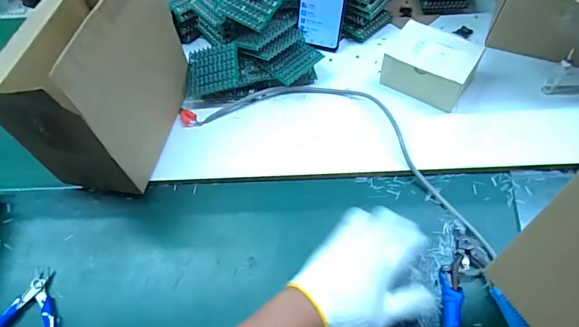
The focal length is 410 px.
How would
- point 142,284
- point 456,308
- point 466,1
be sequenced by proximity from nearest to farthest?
point 456,308, point 142,284, point 466,1

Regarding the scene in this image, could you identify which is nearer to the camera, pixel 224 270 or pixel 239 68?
pixel 224 270

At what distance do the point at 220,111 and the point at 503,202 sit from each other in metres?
0.427

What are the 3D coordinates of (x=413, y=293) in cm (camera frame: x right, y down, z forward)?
(14.1, 14.7, 46.4)

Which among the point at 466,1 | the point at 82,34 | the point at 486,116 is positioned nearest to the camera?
the point at 82,34

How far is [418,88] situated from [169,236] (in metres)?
0.414

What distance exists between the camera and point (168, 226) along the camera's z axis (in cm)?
56.3

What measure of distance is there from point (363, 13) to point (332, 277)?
0.429 metres

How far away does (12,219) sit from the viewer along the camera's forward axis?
57.9cm

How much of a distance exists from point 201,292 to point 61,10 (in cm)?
41.5

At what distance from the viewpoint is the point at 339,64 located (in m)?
0.679

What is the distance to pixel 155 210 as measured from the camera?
57.7cm

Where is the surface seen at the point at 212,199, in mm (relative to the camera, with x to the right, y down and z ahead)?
(-108, 51, 578)

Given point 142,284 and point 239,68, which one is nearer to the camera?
point 142,284

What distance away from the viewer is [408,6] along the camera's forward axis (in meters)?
0.747

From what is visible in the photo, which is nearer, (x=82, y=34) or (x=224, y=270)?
(x=82, y=34)

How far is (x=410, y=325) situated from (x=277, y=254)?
0.180m

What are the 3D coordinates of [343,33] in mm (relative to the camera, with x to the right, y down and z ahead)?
(94, -226, 713)

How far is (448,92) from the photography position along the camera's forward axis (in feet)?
1.925

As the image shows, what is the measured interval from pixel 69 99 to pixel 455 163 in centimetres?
52.7

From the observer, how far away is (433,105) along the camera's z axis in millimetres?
612

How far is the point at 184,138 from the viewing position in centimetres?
63.0

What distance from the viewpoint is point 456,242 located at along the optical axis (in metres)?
0.519
